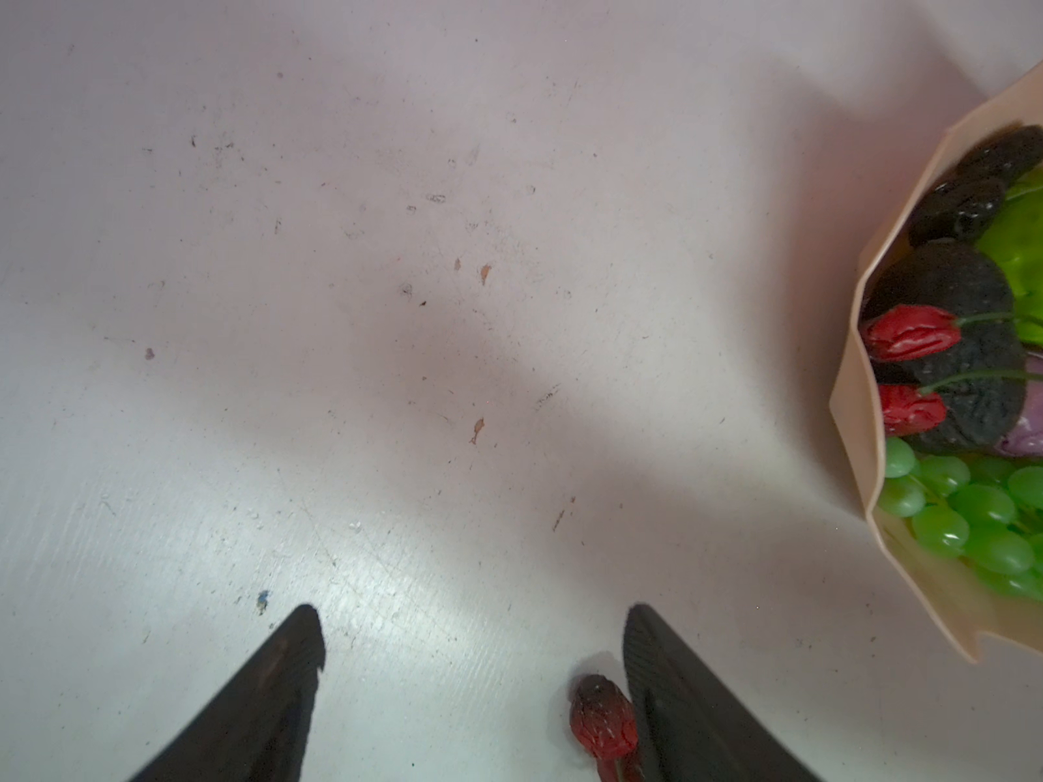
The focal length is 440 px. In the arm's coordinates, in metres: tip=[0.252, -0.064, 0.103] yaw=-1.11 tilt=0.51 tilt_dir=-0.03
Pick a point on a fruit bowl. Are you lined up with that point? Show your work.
Fruit bowl: at (944, 577)
Going straight down, the gripper lands at: (408, 508)
Error right in the image ≈ 0.251 m
Error up in the image ≈ -0.037 m
Image right, in the arm's axes = (cos(yaw), sin(yaw)) = (cos(-1.11), sin(-1.11)) = (0.445, -0.896)
Image up, in the arm's axes = (-sin(yaw), cos(yaw)) = (0.896, 0.445)
Move = error right × image right + error up × image up = 0.251 × (0.445, -0.896) + (-0.037) × (0.896, 0.445) = (0.079, -0.241) m
Target = tip + move = (0.252, -0.064) + (0.079, -0.241) = (0.331, -0.305) m
Distance to move = √(0.079² + (-0.241)²) = 0.254 m
Lined up (within 0.02 m)? 0.254 ≥ 0.02, so no
